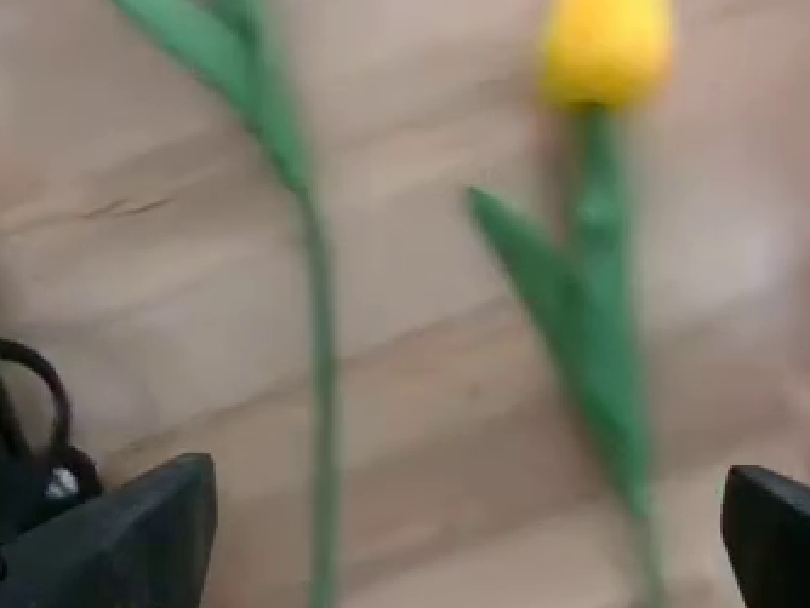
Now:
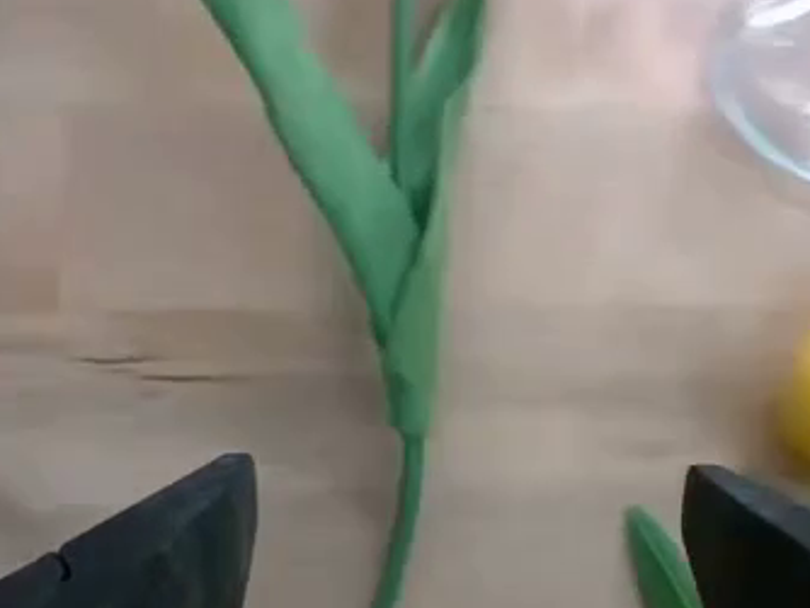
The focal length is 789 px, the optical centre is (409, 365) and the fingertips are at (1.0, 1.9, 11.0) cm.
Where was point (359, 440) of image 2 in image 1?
[269, 202]
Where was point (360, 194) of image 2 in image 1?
[200, 40]
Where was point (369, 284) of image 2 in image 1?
[233, 98]
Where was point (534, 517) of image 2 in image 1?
[404, 211]
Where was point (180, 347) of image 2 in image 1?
[138, 186]
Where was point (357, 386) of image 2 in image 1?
[255, 166]
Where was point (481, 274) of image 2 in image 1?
[314, 59]
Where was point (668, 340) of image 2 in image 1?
[456, 56]
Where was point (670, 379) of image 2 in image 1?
[468, 87]
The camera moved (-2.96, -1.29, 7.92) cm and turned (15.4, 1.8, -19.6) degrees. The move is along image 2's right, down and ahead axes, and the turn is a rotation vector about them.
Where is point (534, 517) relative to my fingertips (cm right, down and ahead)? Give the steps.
Same point in image 1: (404, 211)
Lens distortion: small
Without the rotation = (404, 211) rotated by (-15.4, -1.8, 19.6) degrees = (395, 424)
Parallax in x = 395 - 534 = -139 px
Pixels from centre = 395 - 409 = -14 px
Depth = (focal length * move right - pixels from centre * move ahead) / parallax = (789 * (-2.96) - (-14) * 7.92) / (-139) = (-2335.44 - (-110.88)) / (-139) = -2224.56 / (-139) = 16.0 cm
Right of the camera = (x - centre x) * depth / focal length = (534 - 409) * 16.0 / 789 = 2.5 cm
Down from the camera = (y - centre y) * depth / focal length = (517 - 365) * 16.0 / 789 = 3.1 cm
Offset = (right, down, depth) - fingertips = (2.5, 3.1, 16.0) - (1.0, 1.9, 11.0) = (1.5, 1.2, 5.0) cm
If I closed now, would that point be between the fingertips? no
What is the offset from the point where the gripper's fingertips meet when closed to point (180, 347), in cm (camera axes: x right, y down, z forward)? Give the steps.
Same point in image 1: (138, 186)
Lens distortion: small, but there's too little parallax to triangulate reliably
Depth: about 16.1 cm
Right of the camera = (x - centre x) * depth / focal length = (180 - 409) * 16.1 / 789 = -4.7 cm
Down from the camera = (y - centre y) * depth / focal length = (347 - 365) * 16.1 / 789 = -0.4 cm
Offset = (right, down, depth) - fingertips = (-4.7, -0.4, 16.1) - (1.0, 1.9, 11.0) = (-5.7, -2.3, 5.1) cm
If I closed now, would that point be between the fingertips? no
